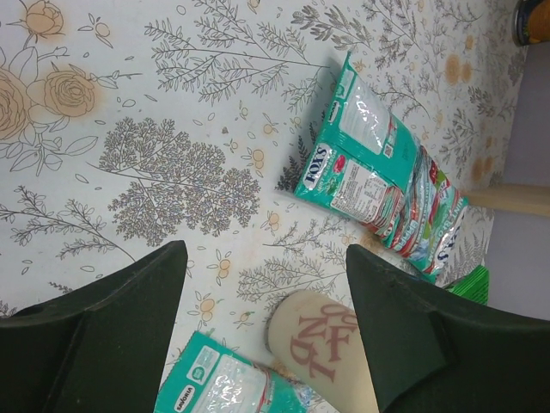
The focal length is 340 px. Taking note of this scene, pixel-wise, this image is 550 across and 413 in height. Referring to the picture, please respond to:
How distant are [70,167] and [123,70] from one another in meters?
0.069

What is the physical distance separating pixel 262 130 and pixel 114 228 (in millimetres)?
139

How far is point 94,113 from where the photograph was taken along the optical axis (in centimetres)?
20.7

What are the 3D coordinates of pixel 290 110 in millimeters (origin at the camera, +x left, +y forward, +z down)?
(-20, 298, -87)

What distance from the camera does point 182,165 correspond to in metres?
0.247

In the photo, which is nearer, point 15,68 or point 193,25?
point 15,68

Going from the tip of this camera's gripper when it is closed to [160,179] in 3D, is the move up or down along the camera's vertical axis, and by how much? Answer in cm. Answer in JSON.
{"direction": "up", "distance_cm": 3.9}

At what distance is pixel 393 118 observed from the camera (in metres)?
0.350

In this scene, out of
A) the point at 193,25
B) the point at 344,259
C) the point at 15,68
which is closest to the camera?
the point at 15,68

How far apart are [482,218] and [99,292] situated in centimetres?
65.6

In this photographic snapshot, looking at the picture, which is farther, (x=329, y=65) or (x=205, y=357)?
(x=329, y=65)

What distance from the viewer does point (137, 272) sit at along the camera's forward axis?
10.5 centimetres

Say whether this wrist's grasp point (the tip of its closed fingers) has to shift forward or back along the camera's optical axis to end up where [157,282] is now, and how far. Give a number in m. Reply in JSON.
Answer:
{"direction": "back", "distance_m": 0.035}

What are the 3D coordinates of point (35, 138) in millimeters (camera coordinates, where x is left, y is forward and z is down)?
(134, 192, -41)

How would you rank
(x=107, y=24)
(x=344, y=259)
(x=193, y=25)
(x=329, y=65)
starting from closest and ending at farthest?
(x=107, y=24), (x=193, y=25), (x=329, y=65), (x=344, y=259)

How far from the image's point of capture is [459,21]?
0.435m

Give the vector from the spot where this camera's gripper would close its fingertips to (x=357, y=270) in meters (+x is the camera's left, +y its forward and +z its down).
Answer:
(-0.036, -0.019, 0.006)

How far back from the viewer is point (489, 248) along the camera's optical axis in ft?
2.135

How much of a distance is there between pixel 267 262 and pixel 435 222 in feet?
0.804

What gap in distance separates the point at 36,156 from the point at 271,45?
0.624 ft

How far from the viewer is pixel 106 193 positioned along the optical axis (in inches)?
8.65

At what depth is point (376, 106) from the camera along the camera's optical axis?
333mm

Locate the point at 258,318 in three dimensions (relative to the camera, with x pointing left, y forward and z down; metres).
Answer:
(0.009, 0.317, 0.103)

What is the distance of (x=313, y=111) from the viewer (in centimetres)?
31.3

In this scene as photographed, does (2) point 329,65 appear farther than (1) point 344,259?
No

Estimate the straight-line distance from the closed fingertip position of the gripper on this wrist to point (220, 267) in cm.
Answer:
14.2

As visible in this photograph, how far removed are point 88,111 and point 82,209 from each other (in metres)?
0.061
